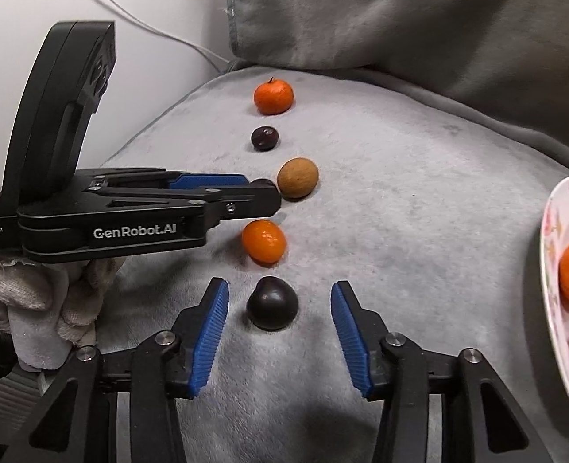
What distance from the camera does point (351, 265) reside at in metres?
0.151

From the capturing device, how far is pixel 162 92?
323 millimetres

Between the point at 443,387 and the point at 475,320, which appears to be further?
the point at 475,320

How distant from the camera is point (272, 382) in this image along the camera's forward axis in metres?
0.121

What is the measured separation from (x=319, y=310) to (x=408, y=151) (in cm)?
14.0

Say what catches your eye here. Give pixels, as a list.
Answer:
- plate (559, 221)

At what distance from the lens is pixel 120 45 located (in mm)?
239

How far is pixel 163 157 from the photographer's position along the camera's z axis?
262 mm

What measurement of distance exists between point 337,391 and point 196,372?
75 mm

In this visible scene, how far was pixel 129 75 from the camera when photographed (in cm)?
27.3

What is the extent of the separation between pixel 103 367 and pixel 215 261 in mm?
112

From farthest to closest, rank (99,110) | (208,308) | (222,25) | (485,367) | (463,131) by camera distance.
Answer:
(222,25) → (99,110) → (463,131) → (208,308) → (485,367)

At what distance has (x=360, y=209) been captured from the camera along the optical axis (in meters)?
0.172

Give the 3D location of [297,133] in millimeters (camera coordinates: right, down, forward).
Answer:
(12, -87, 233)

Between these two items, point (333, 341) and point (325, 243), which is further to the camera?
point (325, 243)

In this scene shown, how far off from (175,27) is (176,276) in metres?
0.341

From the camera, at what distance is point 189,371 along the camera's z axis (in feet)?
0.218

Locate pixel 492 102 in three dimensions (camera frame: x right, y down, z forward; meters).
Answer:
(0.201, -0.119, 0.181)
